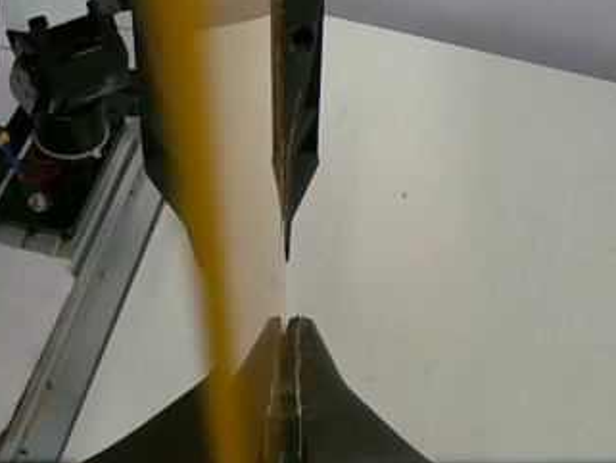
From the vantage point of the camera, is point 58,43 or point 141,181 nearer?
point 58,43

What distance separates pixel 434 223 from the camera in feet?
2.268

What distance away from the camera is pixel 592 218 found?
2.374 feet

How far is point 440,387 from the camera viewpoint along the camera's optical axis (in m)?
0.585

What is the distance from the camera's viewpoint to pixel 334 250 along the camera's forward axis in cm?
65.6

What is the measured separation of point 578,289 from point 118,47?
443 millimetres

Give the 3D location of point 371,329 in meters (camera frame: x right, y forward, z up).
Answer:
(0.052, 0.611, -0.080)

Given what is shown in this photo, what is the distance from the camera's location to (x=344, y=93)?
0.790 m

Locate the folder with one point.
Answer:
(187, 160)

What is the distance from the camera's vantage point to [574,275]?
0.675 m

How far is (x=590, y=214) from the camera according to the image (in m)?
0.727

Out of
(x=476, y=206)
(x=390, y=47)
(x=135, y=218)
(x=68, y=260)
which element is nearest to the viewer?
(x=68, y=260)

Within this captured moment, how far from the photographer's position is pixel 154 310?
59.4 centimetres

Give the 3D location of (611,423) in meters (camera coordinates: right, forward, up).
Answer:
(0.239, 0.584, -0.151)

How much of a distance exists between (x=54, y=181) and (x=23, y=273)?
0.090 m

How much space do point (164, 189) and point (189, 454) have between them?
245 millimetres

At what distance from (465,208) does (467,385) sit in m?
0.187

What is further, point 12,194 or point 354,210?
point 354,210
